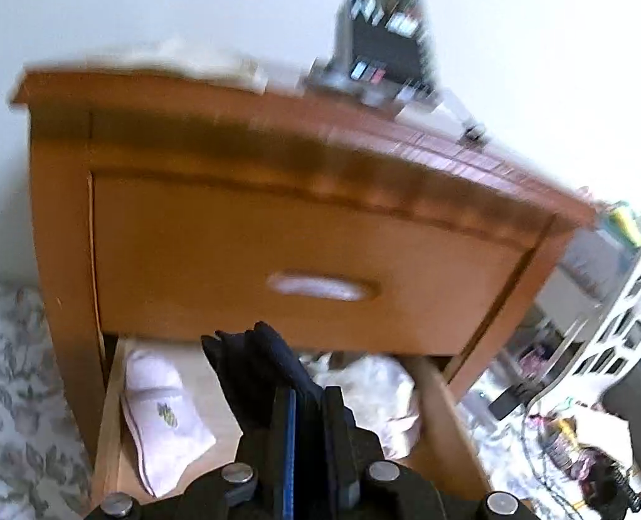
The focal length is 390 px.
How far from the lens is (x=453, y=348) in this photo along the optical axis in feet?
1.320

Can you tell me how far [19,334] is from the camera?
0.528 m

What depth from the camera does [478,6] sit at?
1.756 ft

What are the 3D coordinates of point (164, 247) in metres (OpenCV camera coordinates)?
(-0.113, -0.011, 0.263)

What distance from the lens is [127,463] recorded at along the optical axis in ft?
0.925

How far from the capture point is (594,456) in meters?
0.619

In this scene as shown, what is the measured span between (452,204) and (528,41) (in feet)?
1.864

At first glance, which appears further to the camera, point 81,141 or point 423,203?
point 423,203

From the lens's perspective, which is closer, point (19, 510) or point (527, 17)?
point (19, 510)

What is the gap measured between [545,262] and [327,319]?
0.232 m

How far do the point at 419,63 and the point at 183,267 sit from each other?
0.803 feet

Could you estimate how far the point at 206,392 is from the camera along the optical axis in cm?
38.7

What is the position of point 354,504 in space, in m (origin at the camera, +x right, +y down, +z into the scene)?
(0.008, 0.051, 0.069)

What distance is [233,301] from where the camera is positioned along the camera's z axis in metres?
0.304

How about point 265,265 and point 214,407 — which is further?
point 214,407

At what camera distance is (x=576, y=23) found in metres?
0.561

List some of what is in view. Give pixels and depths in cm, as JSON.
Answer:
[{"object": "wooden nightstand", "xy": [305, 195], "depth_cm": 26.6}]

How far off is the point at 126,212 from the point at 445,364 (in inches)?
15.03
